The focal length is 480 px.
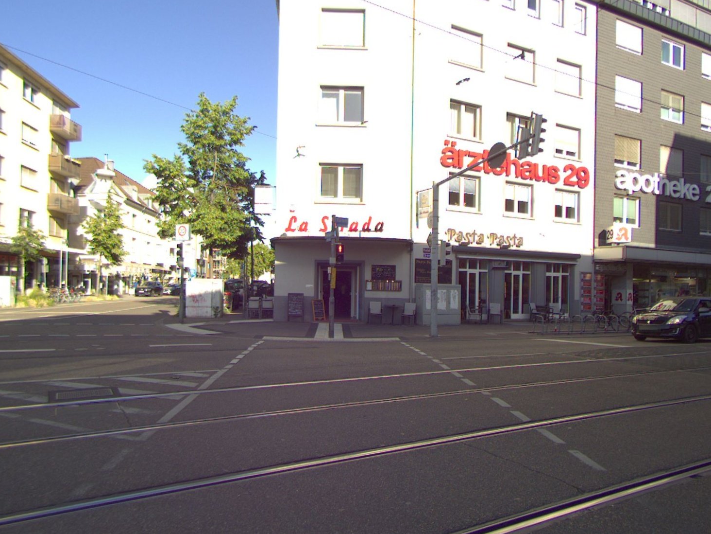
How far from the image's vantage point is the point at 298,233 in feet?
58.9

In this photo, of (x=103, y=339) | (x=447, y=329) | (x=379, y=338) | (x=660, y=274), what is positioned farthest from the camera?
(x=660, y=274)

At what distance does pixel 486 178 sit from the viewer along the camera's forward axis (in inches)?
881

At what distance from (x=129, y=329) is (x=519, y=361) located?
11212 millimetres

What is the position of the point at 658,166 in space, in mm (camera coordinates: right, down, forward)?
(17494, -5564, 29189)

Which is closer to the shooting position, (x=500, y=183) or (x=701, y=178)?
(x=500, y=183)

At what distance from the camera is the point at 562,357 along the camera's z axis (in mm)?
10697

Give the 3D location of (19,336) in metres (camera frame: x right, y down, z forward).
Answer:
(-8.39, 1.67, 11.33)

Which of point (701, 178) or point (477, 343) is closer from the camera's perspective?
point (477, 343)

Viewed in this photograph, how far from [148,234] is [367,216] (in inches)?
2021

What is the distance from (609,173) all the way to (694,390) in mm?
21730

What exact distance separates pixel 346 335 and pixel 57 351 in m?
7.96

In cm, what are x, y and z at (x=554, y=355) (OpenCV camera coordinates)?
(443, 190, 1101)

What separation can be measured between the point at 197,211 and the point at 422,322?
11809mm

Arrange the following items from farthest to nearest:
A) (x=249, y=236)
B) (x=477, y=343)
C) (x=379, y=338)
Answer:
(x=249, y=236)
(x=379, y=338)
(x=477, y=343)

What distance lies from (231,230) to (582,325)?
1638cm

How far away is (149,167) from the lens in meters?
22.5

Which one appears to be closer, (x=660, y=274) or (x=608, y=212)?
(x=608, y=212)

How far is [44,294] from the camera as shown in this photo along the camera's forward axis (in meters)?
29.7

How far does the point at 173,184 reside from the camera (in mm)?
22648

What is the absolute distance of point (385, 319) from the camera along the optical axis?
64.8 ft

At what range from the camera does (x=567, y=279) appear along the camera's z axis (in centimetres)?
2497

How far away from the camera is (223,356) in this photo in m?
9.34
